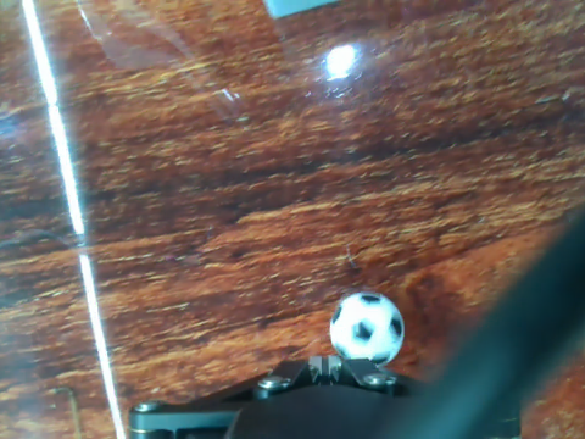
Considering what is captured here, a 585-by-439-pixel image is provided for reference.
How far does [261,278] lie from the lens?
0.953ft

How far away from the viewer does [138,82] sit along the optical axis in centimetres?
30.3

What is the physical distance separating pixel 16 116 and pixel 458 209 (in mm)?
241

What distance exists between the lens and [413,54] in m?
0.289

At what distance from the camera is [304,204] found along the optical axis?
0.291 metres

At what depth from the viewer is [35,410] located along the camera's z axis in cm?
29.8

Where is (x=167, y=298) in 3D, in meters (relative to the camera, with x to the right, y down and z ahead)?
(-0.065, 0.041, 0.295)

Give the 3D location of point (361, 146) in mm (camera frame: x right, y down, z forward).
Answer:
(36, -38, 289)

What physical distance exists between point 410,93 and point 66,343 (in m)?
0.222

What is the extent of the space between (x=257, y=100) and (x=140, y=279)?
0.113m

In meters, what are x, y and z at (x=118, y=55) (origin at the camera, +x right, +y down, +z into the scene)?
(-0.093, -0.088, 0.305)

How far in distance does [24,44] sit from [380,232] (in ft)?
0.713

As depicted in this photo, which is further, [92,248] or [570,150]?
[92,248]

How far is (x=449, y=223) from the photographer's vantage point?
0.925 ft

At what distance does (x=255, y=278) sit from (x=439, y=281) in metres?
0.096

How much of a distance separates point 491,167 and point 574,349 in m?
0.101

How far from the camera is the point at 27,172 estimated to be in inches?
12.04

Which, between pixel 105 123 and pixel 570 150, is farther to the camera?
pixel 105 123

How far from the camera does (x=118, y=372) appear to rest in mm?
294

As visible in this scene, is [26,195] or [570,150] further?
[26,195]

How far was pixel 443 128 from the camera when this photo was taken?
28.5cm
